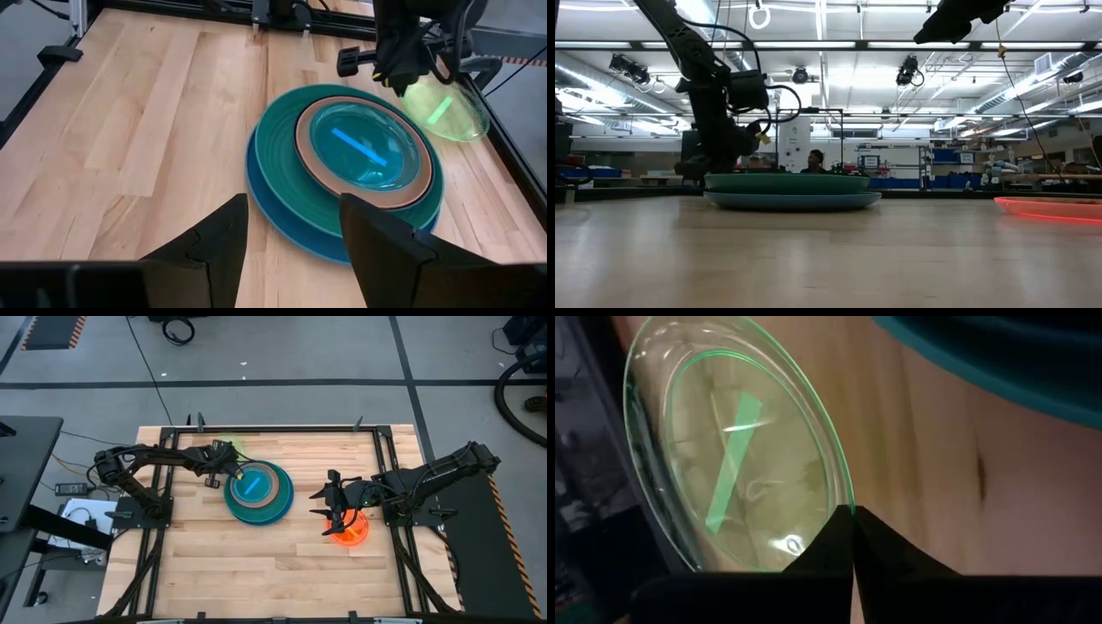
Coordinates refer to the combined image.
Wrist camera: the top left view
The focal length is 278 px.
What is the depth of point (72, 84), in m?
0.411
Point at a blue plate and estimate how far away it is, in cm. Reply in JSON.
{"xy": [299, 231], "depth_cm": 30.4}
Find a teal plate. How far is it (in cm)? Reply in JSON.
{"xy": [277, 150], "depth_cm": 35.4}
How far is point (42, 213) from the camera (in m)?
0.298
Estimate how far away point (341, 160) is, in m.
0.363
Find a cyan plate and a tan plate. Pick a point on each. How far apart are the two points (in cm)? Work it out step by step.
Cyan plate: pixel (366, 146), depth ≈ 38.5 cm
Tan plate: pixel (320, 180), depth ≈ 31.9 cm
Offset in the image plane ≈ 8.6 cm
Depth offset = 38.5 - 31.9 = 6.6 cm
Straight-line distance = √(offset in the image plane² + depth offset²) = √(8.6² + 6.6²) = 10.8 cm
